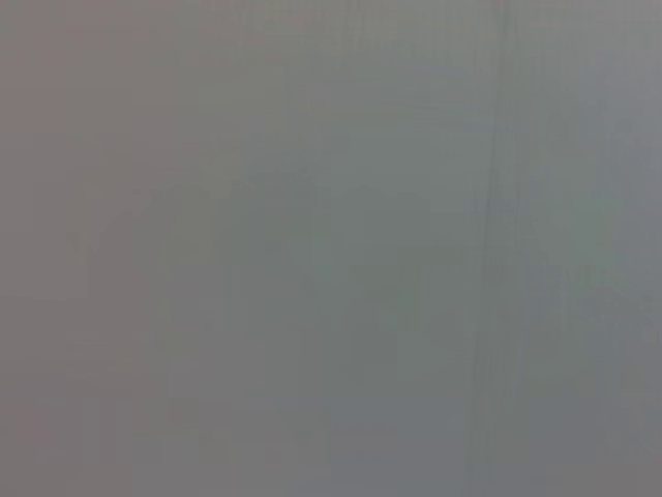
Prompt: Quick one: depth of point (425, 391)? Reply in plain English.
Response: Depth: 0.410m.

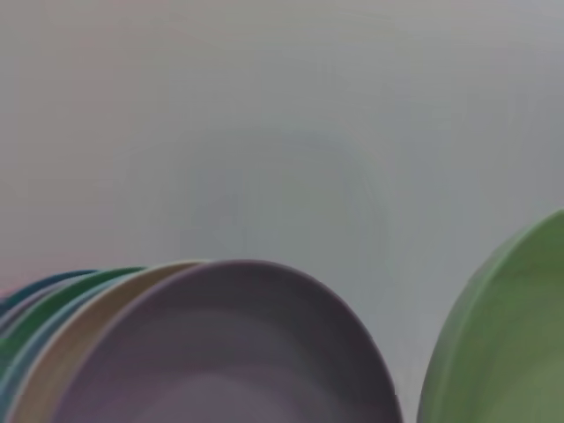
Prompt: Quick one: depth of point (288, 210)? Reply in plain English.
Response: Depth: 0.457m.

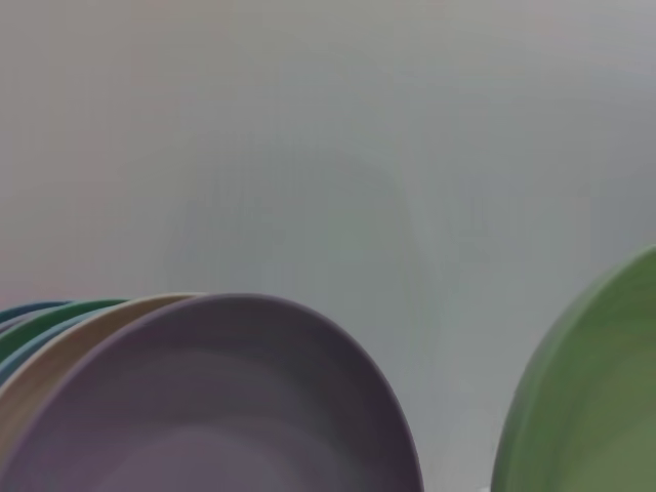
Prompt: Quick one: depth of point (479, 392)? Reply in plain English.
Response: Depth: 0.500m.

